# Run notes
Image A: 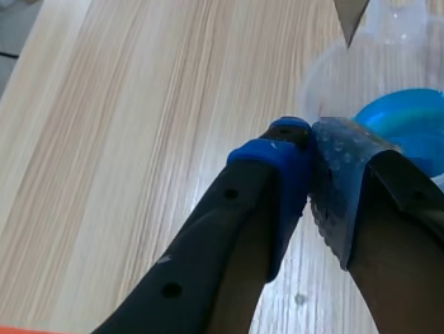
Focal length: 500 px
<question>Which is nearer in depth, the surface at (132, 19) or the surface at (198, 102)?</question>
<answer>The surface at (198, 102), it seems.</answer>
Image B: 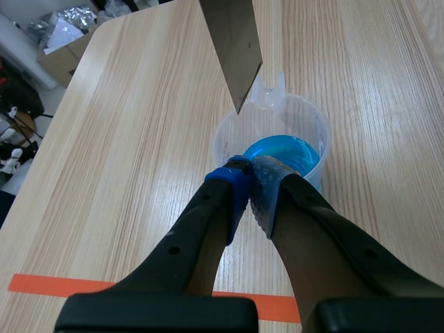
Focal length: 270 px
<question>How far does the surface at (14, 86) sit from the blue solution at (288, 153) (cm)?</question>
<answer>I get 206.8 cm.</answer>
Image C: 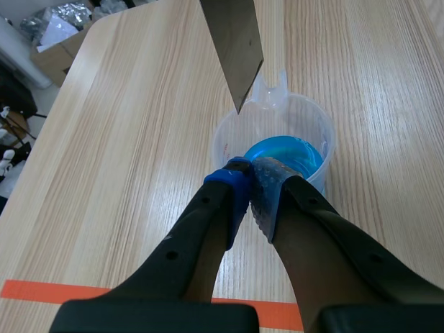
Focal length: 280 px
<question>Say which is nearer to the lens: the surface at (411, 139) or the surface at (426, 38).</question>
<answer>Closer: the surface at (411, 139)</answer>
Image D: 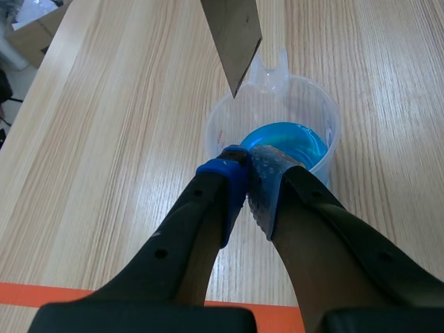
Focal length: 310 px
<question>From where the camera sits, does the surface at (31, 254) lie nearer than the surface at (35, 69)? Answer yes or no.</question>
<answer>yes</answer>
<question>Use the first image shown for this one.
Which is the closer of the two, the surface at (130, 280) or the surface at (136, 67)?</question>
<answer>The surface at (130, 280) is nearer.</answer>
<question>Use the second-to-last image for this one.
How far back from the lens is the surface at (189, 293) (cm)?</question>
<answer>Around 6.2 cm.</answer>
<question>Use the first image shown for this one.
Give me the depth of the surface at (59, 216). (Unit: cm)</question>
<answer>39.3 cm from the camera.</answer>
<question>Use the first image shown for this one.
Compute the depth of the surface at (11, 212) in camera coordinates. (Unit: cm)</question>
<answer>Maybe 41.8 cm.</answer>
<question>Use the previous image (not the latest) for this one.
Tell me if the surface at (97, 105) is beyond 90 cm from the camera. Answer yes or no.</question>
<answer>no</answer>
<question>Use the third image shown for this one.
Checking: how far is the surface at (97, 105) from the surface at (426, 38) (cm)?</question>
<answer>45.2 cm or so.</answer>
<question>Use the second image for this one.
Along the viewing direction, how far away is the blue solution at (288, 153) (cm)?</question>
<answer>25.4 cm.</answer>
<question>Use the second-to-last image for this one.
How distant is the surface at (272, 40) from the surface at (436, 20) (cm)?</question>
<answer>That's roughly 19.1 cm.</answer>
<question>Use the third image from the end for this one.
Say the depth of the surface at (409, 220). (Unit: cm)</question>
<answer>Approximately 23.1 cm.</answer>
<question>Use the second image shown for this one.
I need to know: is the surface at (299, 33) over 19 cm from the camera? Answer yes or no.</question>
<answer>yes</answer>
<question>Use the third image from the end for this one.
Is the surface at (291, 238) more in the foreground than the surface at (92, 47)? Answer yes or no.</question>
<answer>yes</answer>
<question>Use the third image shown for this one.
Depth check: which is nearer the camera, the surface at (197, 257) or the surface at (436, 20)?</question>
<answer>The surface at (197, 257) is nearer the lens.</answer>
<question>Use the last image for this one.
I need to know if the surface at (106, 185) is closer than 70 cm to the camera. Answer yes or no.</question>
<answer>yes</answer>
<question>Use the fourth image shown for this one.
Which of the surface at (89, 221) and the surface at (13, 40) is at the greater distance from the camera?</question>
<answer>The surface at (13, 40) sits farther back.</answer>
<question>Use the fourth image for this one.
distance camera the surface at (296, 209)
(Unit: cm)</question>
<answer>The depth is 9.4 cm.</answer>
